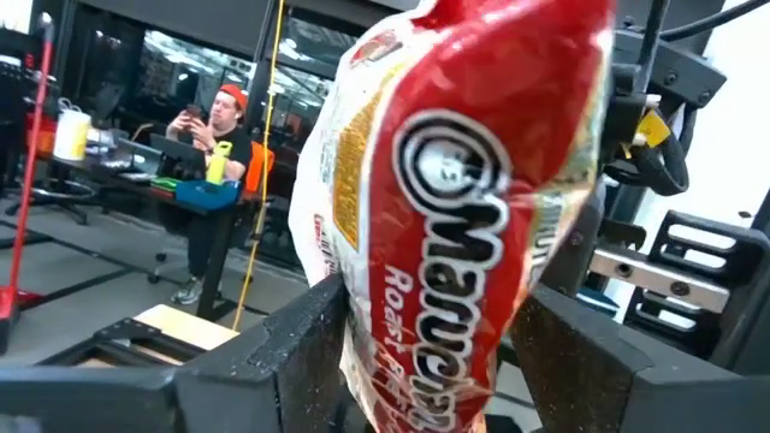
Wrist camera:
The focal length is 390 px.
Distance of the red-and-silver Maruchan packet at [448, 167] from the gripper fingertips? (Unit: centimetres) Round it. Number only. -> 5
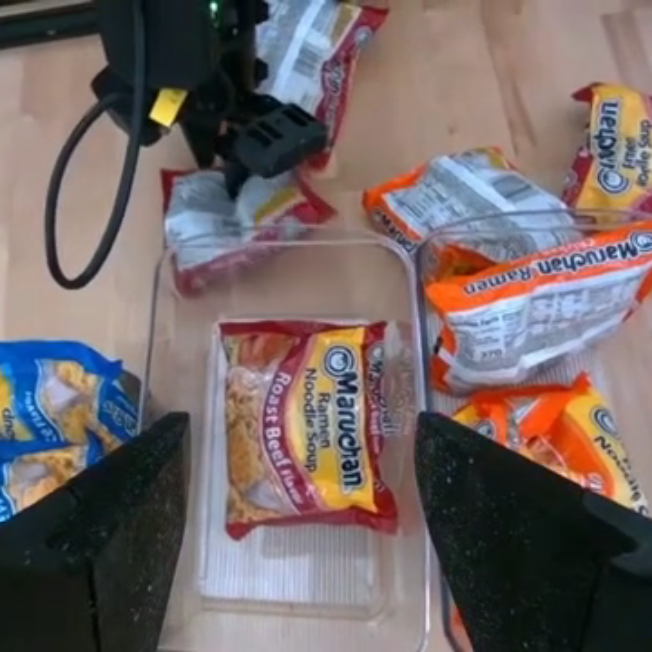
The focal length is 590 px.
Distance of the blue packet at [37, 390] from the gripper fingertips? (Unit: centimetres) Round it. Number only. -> 27
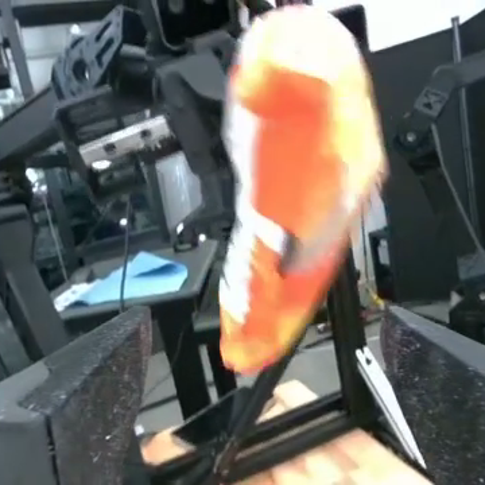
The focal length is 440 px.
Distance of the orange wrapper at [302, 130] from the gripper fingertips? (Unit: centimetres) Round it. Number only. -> 5
